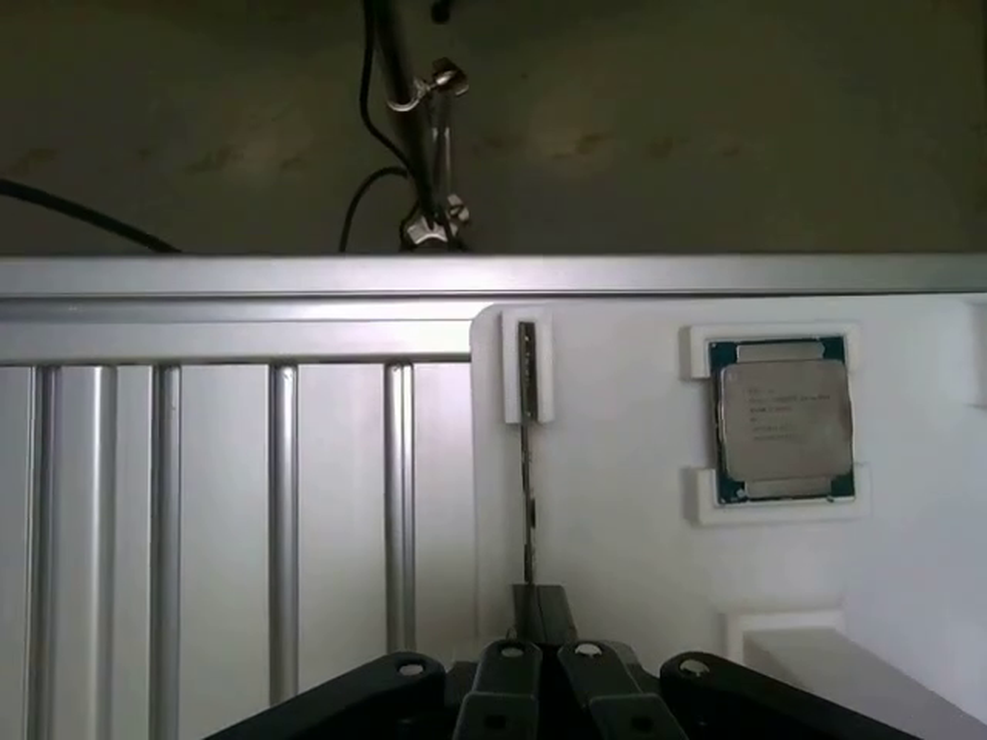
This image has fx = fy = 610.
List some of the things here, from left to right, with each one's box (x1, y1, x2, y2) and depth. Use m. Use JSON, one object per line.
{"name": "metal clamp", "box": [387, 57, 469, 113], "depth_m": 0.403}
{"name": "metal clamp", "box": [404, 194, 470, 247], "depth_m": 0.683}
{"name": "white plastic tray", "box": [472, 296, 987, 720], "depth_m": 0.204}
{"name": "computer CPU processor", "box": [709, 336, 854, 504], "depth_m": 0.193}

